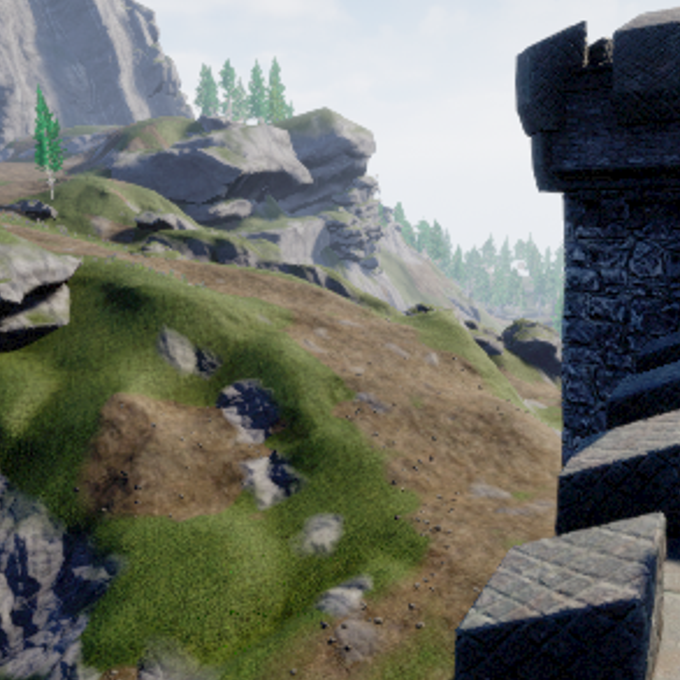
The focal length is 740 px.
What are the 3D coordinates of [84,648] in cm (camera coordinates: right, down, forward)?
(-904, 1106, 2809)

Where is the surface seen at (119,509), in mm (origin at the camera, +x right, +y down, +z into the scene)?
(-10088, 7827, 35937)

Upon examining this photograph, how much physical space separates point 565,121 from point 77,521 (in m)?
29.8

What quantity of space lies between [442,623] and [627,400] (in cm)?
1763

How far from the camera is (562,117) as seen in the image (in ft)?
51.3

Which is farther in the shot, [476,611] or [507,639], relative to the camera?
[476,611]

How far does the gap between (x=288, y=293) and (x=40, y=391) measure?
2091cm

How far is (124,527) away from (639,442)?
30715 millimetres

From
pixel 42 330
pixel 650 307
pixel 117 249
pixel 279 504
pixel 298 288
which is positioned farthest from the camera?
pixel 117 249

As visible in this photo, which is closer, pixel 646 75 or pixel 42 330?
pixel 646 75

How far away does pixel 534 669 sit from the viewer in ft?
16.0

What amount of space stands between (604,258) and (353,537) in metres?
19.9

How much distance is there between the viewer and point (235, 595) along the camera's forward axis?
29566 millimetres

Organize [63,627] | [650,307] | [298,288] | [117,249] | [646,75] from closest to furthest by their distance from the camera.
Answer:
1. [646,75]
2. [650,307]
3. [63,627]
4. [298,288]
5. [117,249]

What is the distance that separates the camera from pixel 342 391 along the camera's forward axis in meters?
43.4

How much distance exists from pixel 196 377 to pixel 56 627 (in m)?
18.0

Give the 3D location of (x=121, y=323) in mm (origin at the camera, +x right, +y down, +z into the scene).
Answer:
(-13504, -1111, 48070)

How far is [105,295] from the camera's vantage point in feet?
167

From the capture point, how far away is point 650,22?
13.8 metres

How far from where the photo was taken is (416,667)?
23.6 m

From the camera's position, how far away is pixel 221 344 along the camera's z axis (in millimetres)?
48044

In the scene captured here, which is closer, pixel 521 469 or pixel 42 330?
pixel 521 469

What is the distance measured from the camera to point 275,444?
4004 centimetres
